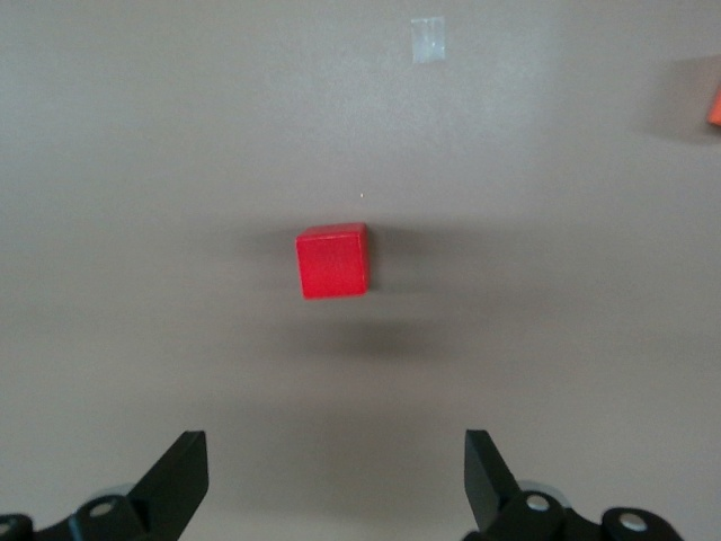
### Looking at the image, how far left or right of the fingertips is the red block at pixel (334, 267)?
Left 1.2 cm.

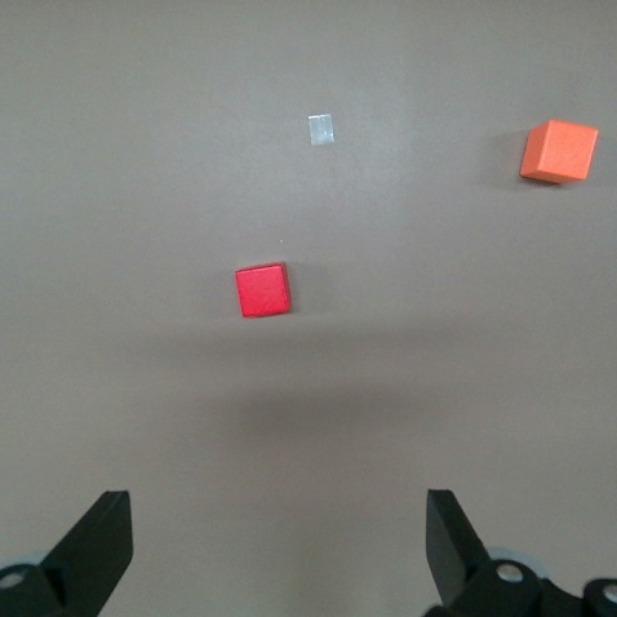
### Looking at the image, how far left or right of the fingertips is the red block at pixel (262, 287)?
Left 4.0 cm.

